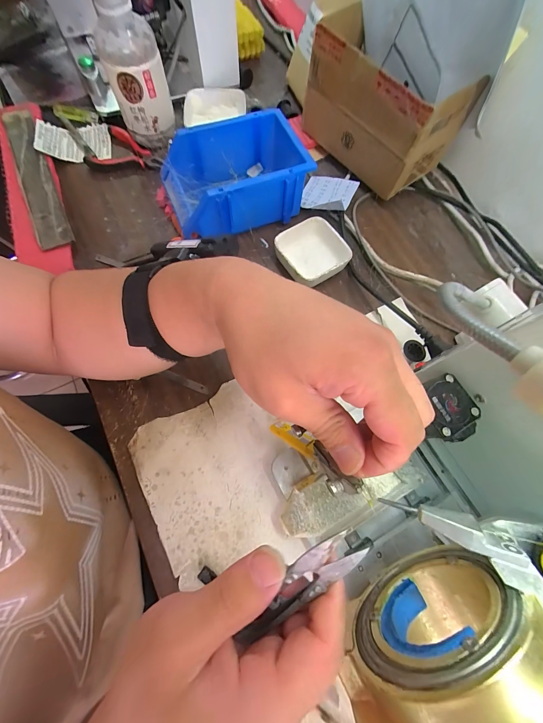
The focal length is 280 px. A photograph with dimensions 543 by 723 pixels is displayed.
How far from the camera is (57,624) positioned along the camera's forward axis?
215 mm

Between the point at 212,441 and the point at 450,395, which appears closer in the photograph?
the point at 450,395

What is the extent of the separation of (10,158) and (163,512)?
0.54 meters

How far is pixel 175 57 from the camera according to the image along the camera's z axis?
50.4cm

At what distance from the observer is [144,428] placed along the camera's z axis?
12.23 inches

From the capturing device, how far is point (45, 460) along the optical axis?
9.02 inches

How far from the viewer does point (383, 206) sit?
43.3 centimetres

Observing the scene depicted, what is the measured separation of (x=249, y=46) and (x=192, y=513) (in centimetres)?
81.3

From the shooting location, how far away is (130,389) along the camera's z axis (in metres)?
0.33

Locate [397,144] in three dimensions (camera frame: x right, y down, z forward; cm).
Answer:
(16.1, -27.8, 35.9)

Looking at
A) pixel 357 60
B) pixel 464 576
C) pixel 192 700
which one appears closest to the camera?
pixel 192 700

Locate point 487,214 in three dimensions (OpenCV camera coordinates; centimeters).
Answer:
(31.9, -21.7, 41.4)

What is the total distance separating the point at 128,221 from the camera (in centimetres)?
40.7

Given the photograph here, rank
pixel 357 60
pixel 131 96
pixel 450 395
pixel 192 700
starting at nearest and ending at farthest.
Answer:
pixel 192 700, pixel 450 395, pixel 357 60, pixel 131 96

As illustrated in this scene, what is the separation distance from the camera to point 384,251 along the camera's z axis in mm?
421

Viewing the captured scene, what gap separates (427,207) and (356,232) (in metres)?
0.14

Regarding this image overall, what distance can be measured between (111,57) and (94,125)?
0.381ft

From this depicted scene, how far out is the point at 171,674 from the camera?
0.12 metres

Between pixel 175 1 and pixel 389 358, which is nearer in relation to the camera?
pixel 389 358

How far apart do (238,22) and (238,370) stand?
2.582 feet

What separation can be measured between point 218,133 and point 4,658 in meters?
0.56

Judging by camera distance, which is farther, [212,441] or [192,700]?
[212,441]

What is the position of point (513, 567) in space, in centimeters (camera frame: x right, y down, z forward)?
(11.2, 9.5, 13.0)
